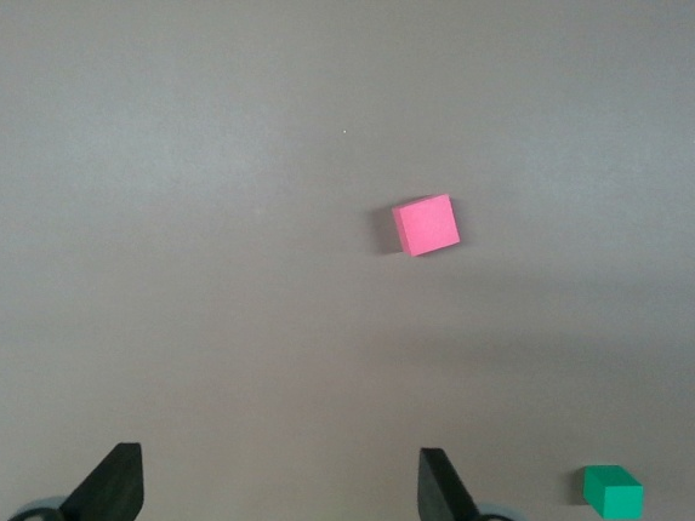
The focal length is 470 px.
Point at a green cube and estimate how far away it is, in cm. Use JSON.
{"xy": [611, 493], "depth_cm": 62.1}
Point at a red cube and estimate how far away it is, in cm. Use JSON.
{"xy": [426, 225], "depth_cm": 55.1}
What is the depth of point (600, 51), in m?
0.56
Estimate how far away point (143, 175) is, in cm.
61.1
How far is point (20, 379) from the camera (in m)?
0.67
